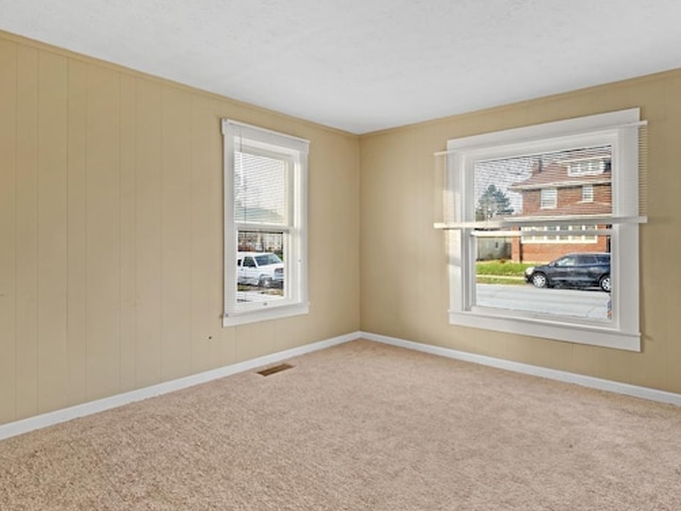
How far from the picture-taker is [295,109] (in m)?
4.07

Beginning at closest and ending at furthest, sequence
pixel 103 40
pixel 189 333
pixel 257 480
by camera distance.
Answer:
pixel 257 480 < pixel 103 40 < pixel 189 333

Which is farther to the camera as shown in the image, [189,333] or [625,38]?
[189,333]

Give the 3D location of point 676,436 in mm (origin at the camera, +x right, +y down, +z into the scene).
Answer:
(2021, 1092, 2449)

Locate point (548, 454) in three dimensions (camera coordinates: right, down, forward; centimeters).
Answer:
(115, 110, 231)

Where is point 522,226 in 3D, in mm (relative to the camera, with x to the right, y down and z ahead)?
(1645, -264, 3753)

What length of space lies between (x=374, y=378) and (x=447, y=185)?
2.00 m

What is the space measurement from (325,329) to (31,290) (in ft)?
8.71

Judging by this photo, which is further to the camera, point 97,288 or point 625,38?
point 97,288

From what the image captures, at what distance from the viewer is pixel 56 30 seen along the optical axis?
105 inches

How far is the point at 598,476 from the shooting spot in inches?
81.6

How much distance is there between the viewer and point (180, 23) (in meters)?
2.50

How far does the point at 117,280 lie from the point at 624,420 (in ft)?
11.8

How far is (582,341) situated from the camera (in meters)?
3.39

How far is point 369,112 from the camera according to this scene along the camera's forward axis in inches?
161

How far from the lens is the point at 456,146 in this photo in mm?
4140

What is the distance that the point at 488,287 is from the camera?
408cm

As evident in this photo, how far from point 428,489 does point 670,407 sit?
2112 millimetres

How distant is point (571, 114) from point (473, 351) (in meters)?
2.29

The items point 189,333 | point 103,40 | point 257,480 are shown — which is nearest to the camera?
point 257,480

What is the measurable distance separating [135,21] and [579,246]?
11.6 feet

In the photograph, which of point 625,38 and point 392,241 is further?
point 392,241

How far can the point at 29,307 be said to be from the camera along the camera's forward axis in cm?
282
